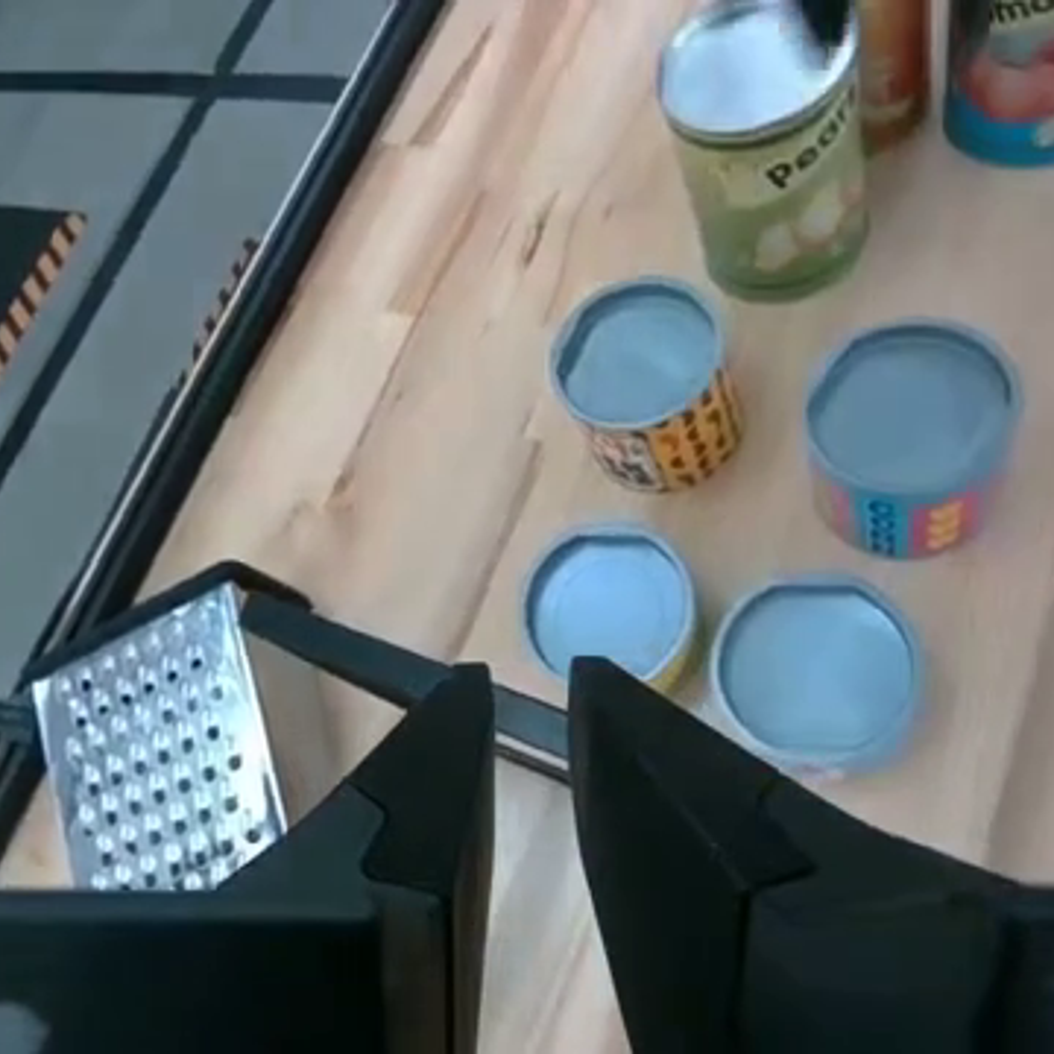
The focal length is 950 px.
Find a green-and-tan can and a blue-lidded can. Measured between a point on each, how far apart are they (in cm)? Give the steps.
Green-and-tan can: at (756, 89), depth ~ 32.0 cm
Blue-lidded can: at (1049, 57), depth ~ 32.5 cm
Gap in the image plane ~ 10.5 cm
Depth gap = 32.5 - 32.0 = 0.5 cm
Total distance = sqrt(gap in the image plane**2 + depth gap**2) = sqrt(10.5**2 + 0.5**2) = 10.5 cm
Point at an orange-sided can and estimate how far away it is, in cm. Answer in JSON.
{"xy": [891, 68], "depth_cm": 37.4}
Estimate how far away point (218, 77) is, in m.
2.25
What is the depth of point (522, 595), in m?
0.36
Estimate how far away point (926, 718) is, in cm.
31.6
